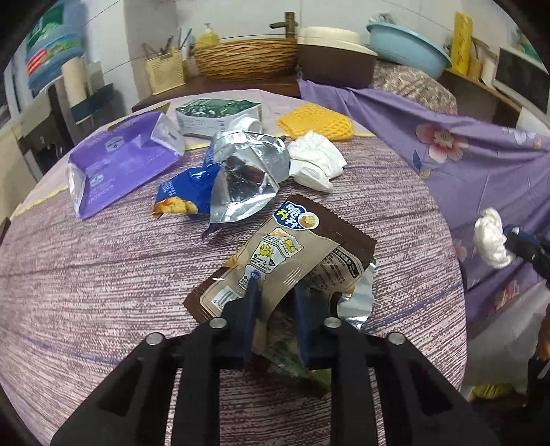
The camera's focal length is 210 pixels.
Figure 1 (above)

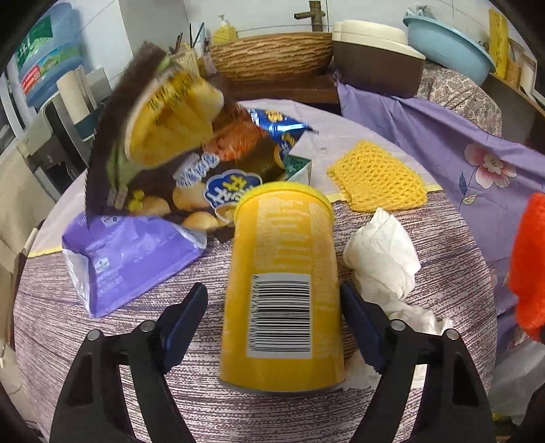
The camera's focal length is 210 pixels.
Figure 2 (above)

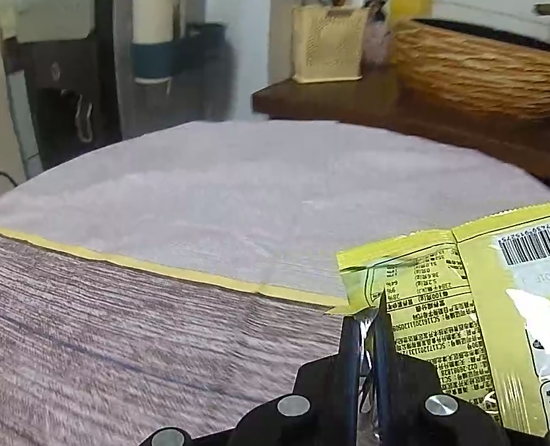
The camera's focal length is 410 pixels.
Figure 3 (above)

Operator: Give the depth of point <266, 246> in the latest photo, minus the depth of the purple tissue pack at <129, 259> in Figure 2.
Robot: 0.168 metres
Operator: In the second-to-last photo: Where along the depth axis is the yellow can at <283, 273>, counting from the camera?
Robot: 0.088 metres
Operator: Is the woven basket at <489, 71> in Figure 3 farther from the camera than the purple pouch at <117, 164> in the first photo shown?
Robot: Yes
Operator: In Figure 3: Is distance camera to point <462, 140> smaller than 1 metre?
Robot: Yes
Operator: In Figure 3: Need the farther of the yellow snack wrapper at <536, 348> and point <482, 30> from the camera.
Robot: Point <482, 30>
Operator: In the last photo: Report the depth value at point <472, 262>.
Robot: 0.124 metres
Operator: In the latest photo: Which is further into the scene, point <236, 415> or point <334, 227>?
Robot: Point <334, 227>
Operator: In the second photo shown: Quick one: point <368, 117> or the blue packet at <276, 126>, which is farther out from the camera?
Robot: Point <368, 117>
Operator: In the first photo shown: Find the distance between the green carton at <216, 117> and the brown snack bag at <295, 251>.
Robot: 0.189 metres
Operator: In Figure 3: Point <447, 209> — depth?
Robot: 0.371 metres
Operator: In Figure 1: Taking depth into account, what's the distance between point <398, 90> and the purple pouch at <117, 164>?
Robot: 0.692 metres
